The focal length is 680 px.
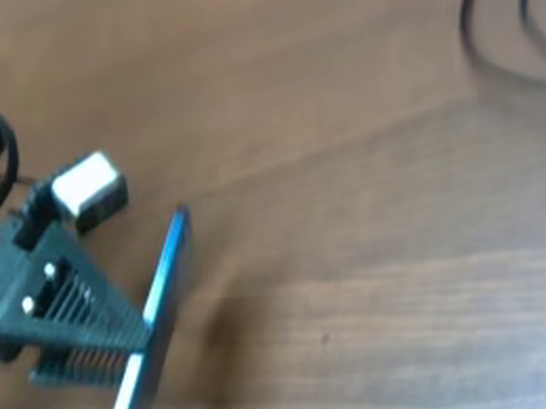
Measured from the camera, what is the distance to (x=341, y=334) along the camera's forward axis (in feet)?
1.471

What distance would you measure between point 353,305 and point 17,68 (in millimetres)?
504

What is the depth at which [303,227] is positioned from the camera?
1.625 ft

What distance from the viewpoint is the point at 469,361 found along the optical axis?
40.8cm

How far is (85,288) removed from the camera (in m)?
0.351

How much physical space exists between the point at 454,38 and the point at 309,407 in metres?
0.280

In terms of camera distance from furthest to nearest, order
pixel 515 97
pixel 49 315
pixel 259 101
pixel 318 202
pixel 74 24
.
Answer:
pixel 74 24
pixel 259 101
pixel 318 202
pixel 515 97
pixel 49 315

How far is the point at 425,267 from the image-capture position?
44.4 centimetres

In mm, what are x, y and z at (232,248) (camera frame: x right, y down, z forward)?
(-32, 33, 515)

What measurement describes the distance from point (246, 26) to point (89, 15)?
21.8cm

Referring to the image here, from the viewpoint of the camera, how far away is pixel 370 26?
548 millimetres

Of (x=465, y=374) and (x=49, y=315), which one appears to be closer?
(x=49, y=315)

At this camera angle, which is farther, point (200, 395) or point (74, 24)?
point (74, 24)

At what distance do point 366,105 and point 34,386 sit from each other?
346 millimetres

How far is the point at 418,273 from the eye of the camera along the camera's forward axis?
1.455 ft

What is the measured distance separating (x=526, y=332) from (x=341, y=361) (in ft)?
0.362

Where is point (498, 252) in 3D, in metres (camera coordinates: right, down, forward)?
(0.135, 0.029, 0.428)

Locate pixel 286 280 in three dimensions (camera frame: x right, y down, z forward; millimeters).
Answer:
(8, 53, 483)

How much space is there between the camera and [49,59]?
727 mm

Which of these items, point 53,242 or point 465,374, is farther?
point 465,374

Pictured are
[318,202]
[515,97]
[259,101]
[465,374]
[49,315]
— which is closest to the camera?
[49,315]

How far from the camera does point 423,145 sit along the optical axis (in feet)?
1.583

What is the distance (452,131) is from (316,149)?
99mm
